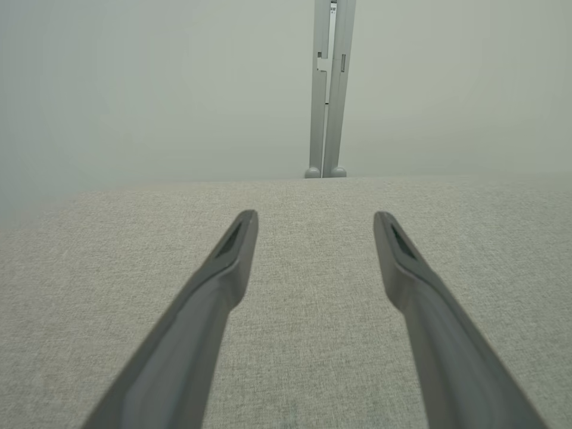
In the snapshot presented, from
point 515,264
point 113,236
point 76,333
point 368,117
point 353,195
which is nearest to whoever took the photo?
point 76,333

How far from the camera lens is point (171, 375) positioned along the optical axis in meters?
0.058

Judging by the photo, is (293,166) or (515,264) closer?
(515,264)

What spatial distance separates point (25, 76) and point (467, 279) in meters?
0.822

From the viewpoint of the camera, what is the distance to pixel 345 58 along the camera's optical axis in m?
0.598

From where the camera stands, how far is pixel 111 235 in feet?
0.999

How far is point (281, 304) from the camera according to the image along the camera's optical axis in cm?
22.5

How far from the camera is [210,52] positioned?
0.579 metres

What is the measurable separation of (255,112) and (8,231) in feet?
1.550

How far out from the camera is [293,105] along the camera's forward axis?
650 mm

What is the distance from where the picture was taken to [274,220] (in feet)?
1.037

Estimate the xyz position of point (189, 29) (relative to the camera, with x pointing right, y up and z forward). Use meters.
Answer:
(-0.186, 0.357, 0.555)

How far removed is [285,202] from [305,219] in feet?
0.150

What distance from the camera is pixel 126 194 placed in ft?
1.251

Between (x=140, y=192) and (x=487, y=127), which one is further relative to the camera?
(x=487, y=127)

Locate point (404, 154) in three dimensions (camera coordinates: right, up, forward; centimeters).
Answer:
(30.7, 15.6, 73.0)

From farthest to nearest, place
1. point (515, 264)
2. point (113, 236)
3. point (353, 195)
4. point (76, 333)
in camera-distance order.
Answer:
point (353, 195), point (113, 236), point (515, 264), point (76, 333)

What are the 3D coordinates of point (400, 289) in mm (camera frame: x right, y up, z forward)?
(32, -21, 80)

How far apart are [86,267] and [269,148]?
0.502m

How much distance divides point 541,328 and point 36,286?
403 millimetres

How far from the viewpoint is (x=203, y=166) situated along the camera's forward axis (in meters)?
0.714

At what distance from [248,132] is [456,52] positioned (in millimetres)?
500

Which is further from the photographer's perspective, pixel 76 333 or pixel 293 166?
pixel 293 166
